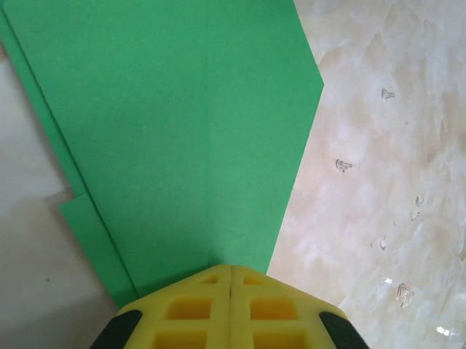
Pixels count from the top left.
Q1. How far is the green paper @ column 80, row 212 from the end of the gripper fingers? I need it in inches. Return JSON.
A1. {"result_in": 2.0}

